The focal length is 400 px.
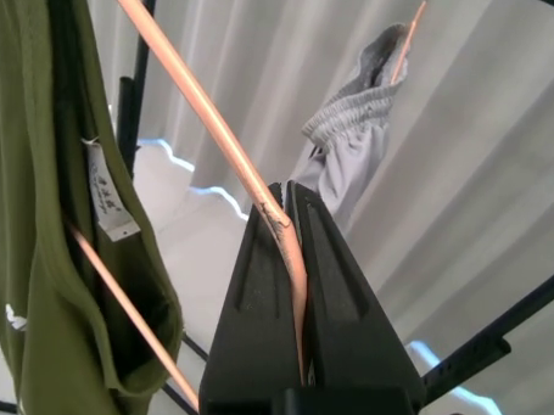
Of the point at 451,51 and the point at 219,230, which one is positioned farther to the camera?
the point at 219,230

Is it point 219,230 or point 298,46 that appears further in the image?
point 219,230

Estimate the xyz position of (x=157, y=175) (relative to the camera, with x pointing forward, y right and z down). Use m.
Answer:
(1.690, -0.523, -0.138)

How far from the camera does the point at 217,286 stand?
4.520 ft

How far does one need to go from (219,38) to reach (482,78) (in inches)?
32.54

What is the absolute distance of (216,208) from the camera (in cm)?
167.2

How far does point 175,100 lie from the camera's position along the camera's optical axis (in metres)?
1.65

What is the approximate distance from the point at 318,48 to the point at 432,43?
1.056 ft

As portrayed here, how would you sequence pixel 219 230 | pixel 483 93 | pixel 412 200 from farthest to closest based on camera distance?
pixel 219 230 > pixel 412 200 > pixel 483 93

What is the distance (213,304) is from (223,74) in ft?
2.63

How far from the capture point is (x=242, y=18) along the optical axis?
124.5cm

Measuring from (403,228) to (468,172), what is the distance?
0.26m

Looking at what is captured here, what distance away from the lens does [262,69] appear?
1.31 m

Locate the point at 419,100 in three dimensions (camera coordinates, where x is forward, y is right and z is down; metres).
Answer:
(1.050, 0.370, -0.280)

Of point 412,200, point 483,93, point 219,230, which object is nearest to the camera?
point 483,93

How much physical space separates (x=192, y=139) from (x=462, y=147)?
1061mm

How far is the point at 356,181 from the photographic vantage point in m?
0.42

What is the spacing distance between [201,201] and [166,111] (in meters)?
0.44

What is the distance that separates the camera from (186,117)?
1.63m

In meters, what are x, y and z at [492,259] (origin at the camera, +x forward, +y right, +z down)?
(1.115, 0.591, 0.144)

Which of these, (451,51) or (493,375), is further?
(493,375)

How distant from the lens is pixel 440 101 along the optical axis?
3.356ft

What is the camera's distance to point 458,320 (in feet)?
4.16
